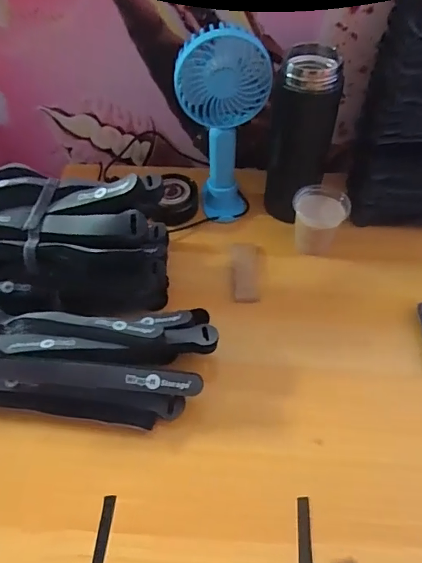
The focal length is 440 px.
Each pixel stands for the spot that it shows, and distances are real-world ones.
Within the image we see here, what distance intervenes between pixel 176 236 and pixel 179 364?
201mm

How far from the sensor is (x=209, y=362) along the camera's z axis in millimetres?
457

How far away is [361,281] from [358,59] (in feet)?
0.95

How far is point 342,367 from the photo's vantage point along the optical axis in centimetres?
45.4

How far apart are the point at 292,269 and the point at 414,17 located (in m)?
0.30

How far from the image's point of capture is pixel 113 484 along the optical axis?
386 millimetres

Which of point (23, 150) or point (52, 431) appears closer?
point (52, 431)

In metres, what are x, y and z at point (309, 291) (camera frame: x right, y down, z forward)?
(0.116, 0.012, 0.524)

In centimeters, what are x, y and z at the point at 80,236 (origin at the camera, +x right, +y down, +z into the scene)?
(-12.7, -4.4, 43.3)

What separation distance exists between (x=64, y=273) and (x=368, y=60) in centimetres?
46.2

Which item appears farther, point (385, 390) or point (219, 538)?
point (385, 390)

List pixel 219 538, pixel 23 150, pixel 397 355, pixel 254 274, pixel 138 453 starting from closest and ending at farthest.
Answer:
pixel 219 538
pixel 138 453
pixel 397 355
pixel 254 274
pixel 23 150

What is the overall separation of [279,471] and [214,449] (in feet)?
0.20

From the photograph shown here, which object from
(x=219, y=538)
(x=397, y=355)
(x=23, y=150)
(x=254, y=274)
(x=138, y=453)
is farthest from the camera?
(x=23, y=150)

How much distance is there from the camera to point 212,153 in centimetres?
56.4

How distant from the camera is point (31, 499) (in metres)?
0.39

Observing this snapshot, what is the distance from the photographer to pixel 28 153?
2.342 ft

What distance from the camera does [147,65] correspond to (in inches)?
23.39

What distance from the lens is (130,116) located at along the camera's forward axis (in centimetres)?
65.3

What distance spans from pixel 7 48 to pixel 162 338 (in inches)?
19.05

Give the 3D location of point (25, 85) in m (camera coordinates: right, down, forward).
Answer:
(-0.271, -0.287, 0.648)

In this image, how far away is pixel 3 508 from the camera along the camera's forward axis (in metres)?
0.38

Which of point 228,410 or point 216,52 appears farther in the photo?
point 216,52
